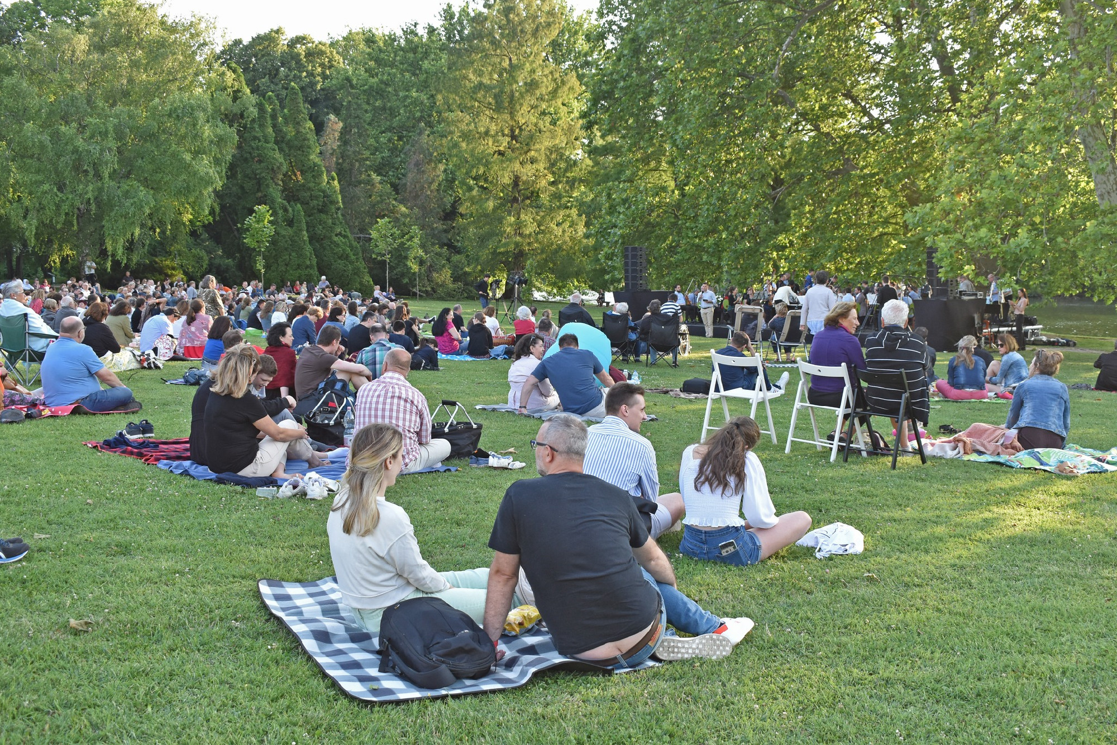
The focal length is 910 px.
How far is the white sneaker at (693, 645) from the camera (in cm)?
400.4
